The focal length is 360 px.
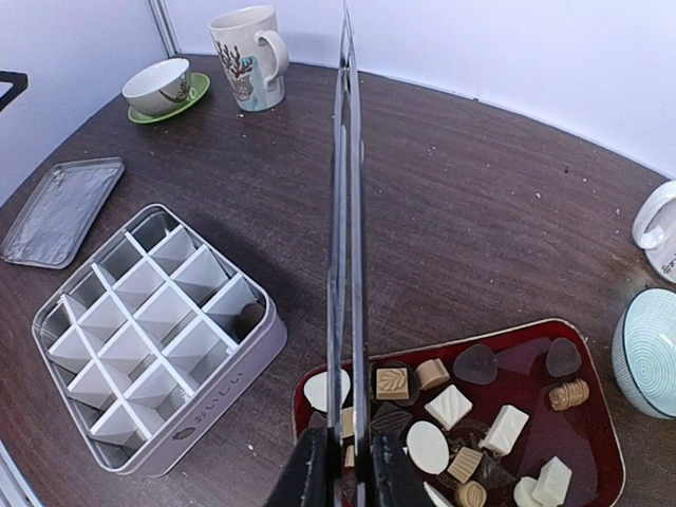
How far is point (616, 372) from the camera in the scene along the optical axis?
0.691ft

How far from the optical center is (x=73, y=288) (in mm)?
275

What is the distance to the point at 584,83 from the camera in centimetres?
38.7

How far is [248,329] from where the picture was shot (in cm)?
27.2

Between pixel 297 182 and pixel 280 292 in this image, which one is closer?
pixel 280 292

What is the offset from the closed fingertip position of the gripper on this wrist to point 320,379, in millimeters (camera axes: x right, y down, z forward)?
(-18, 39, 157)

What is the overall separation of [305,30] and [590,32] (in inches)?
17.94

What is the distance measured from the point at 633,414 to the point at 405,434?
209 mm

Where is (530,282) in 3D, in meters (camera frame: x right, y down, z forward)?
(0.175, 0.030, 0.303)

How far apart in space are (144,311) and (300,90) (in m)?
0.405

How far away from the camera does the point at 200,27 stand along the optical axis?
2.093 feet

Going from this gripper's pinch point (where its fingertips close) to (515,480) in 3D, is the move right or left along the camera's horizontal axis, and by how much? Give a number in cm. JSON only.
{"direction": "right", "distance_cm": 12.4}

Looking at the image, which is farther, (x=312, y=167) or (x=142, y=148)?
(x=142, y=148)

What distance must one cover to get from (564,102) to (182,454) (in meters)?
0.618

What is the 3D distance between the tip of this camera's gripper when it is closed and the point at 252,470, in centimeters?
18.7

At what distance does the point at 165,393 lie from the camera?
250mm

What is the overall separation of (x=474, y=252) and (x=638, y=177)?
0.311 m

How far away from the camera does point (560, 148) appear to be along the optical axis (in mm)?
411

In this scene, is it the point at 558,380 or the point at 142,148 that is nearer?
the point at 558,380

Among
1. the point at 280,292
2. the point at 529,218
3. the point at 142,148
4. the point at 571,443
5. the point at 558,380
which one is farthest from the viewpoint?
the point at 142,148

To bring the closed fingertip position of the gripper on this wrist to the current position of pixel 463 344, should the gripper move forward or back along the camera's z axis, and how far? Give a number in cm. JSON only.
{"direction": "forward", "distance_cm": 16.3}

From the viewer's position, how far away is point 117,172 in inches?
16.61

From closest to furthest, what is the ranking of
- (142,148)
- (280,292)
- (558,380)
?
(558,380)
(280,292)
(142,148)

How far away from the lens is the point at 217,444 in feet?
0.786

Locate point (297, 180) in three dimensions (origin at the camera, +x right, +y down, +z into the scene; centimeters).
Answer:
(-5.1, -7.9, 39.6)

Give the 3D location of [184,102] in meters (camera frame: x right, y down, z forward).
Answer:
(-0.249, -0.232, 0.493)

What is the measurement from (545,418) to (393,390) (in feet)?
0.428
